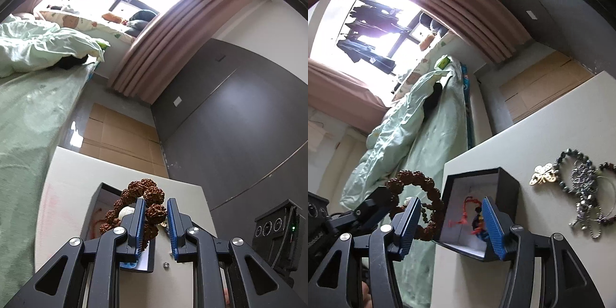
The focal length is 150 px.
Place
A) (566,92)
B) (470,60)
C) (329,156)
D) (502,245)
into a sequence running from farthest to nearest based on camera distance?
(329,156), (470,60), (566,92), (502,245)

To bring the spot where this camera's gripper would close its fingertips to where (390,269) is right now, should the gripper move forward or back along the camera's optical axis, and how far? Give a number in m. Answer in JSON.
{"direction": "back", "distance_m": 0.082}

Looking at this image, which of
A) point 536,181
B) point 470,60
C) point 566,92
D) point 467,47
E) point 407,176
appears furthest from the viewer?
point 470,60

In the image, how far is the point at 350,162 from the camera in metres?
1.757

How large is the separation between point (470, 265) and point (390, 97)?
228.3 cm

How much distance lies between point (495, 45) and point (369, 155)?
5.292 feet

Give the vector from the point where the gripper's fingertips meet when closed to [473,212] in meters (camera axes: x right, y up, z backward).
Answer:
(0.029, -0.052, -0.104)

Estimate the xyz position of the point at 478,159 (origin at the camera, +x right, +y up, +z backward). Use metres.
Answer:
(0.032, -0.010, -0.290)

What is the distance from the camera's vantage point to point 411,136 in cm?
64.8

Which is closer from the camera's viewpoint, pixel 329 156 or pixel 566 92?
pixel 566 92

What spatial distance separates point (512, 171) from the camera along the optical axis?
0.717 feet

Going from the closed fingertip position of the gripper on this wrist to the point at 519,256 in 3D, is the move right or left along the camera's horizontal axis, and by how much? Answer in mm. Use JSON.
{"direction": "right", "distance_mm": 37}

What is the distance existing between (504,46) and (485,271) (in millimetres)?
1541

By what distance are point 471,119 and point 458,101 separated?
115 mm

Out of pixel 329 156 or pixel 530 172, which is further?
pixel 329 156

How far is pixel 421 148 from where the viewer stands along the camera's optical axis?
0.557m

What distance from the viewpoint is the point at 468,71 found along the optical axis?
4.056ft

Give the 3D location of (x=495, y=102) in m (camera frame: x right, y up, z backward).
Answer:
(0.271, 0.410, -1.097)

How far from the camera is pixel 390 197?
119 mm

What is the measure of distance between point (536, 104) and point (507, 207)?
82.1 centimetres

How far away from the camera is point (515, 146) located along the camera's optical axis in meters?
0.235

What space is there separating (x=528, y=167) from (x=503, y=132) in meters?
0.095

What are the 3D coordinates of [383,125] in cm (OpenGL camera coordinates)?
(-75.0, 28.7, -124.4)

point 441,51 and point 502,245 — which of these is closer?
point 502,245

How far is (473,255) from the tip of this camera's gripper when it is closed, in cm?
7.3

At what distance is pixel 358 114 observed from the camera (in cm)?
162.7

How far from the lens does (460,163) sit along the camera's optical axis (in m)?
0.324
